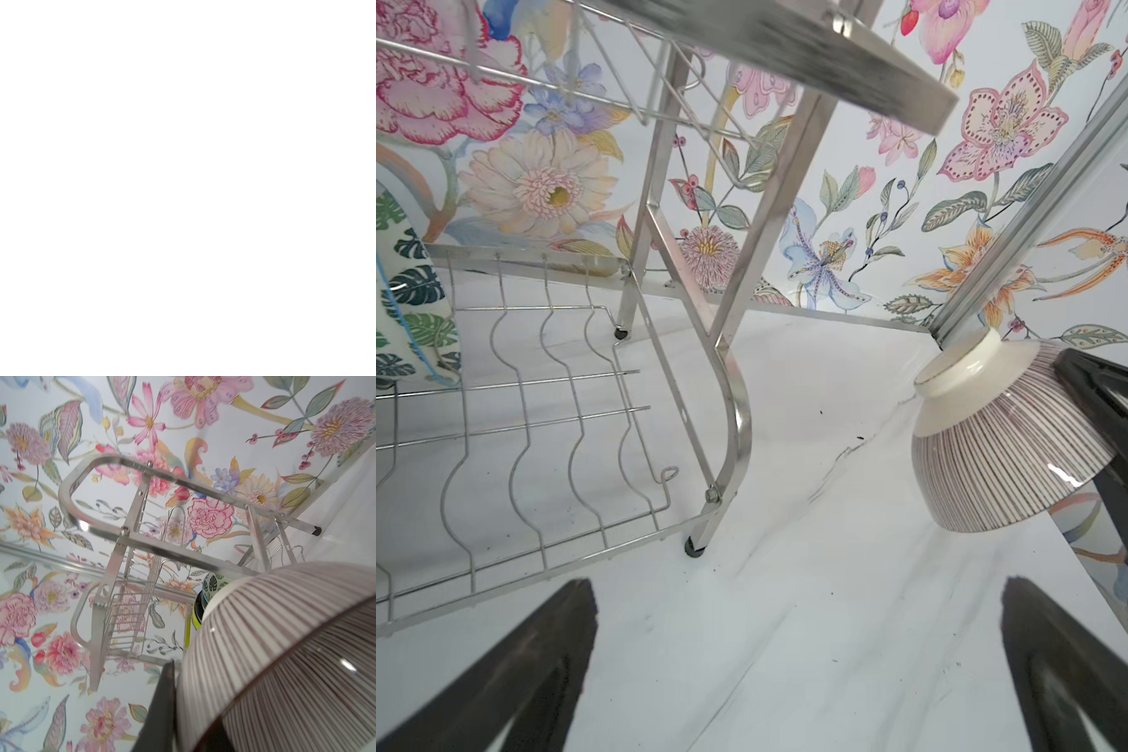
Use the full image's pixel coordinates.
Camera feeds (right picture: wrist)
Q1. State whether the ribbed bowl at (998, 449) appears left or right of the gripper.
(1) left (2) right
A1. 2

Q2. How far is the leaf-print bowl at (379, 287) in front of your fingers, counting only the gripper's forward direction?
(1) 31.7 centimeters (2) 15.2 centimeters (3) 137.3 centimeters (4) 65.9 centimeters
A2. 2

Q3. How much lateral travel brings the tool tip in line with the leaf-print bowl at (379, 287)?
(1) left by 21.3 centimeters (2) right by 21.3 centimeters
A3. 1

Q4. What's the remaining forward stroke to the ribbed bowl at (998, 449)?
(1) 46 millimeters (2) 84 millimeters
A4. 2

